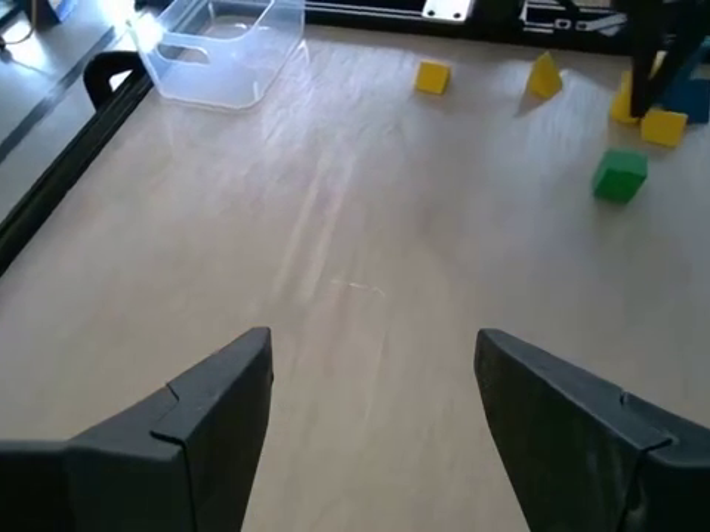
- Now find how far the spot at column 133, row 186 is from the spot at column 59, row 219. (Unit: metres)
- 0.070m
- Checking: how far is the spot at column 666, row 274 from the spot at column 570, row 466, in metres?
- 0.367m
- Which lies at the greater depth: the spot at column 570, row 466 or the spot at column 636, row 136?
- the spot at column 636, row 136
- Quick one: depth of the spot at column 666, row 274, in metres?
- 0.378m
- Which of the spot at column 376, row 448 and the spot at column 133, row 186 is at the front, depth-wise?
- the spot at column 376, row 448
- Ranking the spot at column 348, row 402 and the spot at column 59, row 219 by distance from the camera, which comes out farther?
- the spot at column 59, row 219
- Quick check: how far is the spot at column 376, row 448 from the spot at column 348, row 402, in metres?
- 0.034m
